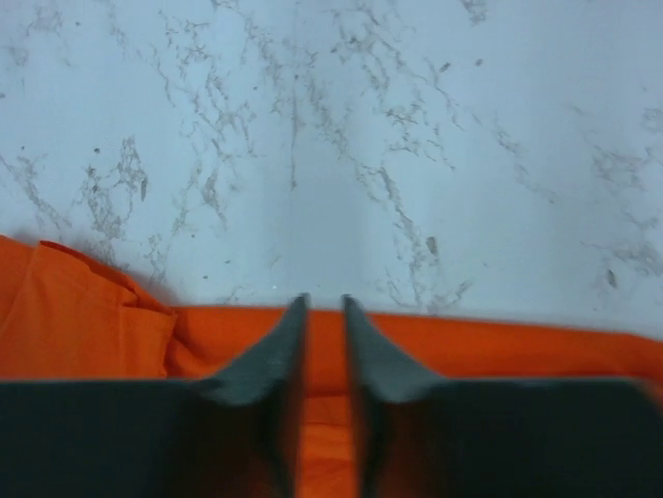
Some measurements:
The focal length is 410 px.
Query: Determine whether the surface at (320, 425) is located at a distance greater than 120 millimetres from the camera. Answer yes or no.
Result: Yes.
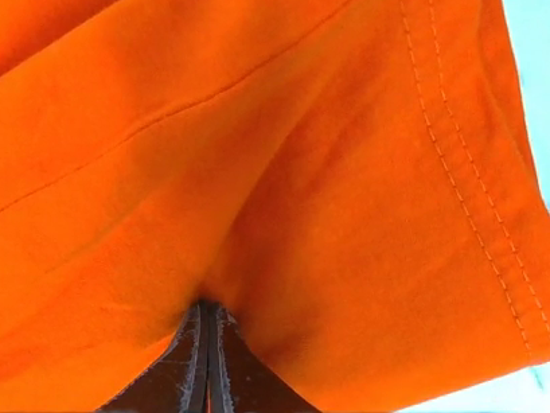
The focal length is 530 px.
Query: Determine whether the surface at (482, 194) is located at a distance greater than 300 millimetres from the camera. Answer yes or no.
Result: No.
